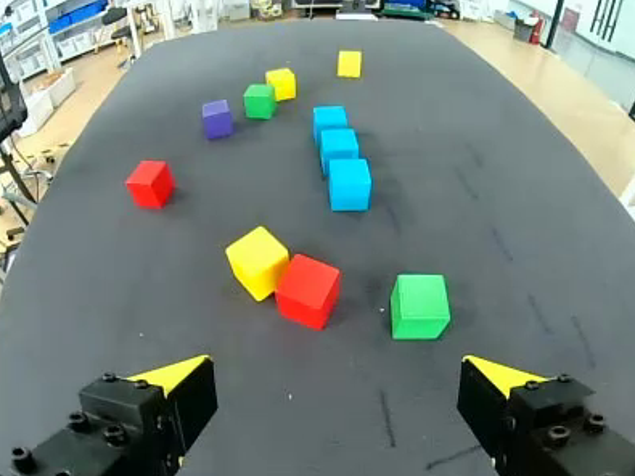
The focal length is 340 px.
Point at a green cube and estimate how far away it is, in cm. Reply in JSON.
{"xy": [420, 306], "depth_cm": 19.0}
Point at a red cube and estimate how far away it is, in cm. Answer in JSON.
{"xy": [309, 287], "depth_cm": 19.5}
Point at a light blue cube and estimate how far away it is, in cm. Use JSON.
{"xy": [348, 174], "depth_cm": 25.8}
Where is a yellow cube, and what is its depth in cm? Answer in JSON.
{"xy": [259, 261], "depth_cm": 20.2}
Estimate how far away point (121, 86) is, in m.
0.443
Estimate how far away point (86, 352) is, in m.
0.179
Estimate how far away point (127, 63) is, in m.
2.473
